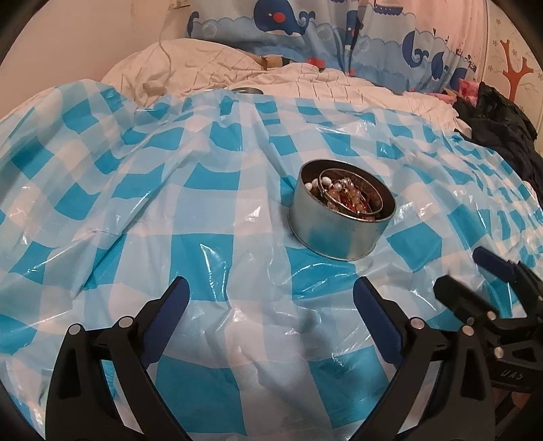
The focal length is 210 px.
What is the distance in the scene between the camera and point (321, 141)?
0.301 meters

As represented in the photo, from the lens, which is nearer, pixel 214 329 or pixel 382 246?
pixel 214 329

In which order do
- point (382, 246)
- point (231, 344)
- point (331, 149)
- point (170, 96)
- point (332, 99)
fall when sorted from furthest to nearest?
point (332, 99), point (170, 96), point (331, 149), point (382, 246), point (231, 344)

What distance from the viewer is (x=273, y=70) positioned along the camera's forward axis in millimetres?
696

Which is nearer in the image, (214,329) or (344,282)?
(214,329)

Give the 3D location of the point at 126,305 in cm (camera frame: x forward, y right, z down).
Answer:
(12.6, -11.2, 6.6)

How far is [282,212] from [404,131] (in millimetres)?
420

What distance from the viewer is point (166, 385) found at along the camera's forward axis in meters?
0.090

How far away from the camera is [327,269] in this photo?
163 mm

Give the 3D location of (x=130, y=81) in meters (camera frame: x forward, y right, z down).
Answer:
(0.392, -0.394, -0.393)

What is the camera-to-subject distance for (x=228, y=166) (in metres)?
0.250

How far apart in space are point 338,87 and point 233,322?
28.88 inches

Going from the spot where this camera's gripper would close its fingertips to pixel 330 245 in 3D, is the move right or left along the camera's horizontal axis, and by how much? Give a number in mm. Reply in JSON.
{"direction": "right", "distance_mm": 51}

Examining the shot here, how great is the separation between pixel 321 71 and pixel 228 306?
1.003 m

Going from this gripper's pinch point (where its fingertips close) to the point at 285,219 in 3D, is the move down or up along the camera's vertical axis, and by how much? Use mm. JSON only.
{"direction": "up", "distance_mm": 36}

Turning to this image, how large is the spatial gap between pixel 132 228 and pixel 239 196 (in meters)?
0.111

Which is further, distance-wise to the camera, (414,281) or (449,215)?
(449,215)

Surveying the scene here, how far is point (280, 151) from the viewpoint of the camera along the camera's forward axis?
11.28 inches

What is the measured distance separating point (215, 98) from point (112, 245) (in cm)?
34.0

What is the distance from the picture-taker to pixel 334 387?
0.333ft

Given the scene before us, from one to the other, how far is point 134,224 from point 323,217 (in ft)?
0.572

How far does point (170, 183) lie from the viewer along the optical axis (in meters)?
0.194

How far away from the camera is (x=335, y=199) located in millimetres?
170

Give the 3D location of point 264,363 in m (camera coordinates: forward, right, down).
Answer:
(0.116, -0.003, 0.095)

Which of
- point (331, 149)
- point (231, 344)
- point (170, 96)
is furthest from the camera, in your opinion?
point (170, 96)

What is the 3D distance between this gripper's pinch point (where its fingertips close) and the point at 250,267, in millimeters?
31

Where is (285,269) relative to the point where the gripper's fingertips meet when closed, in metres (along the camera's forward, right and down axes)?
(0.032, 0.013, 0.003)
